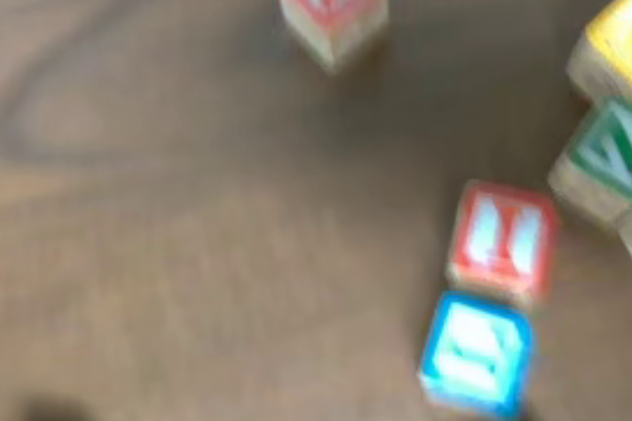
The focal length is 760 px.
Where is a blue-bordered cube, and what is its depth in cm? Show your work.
Location: (477, 354)
Edge pixels: (464, 409), (494, 303)
Size in pixels = √((494 - 464)² + (409 - 303)²) = 110 px
Actual size ≈ 3.7 cm
Distance = focal length × actual size / size in pixels = 760 × 3.7 / 110 = 25.6 cm
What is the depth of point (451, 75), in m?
0.296
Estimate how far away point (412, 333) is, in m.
0.284
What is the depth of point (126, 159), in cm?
29.8
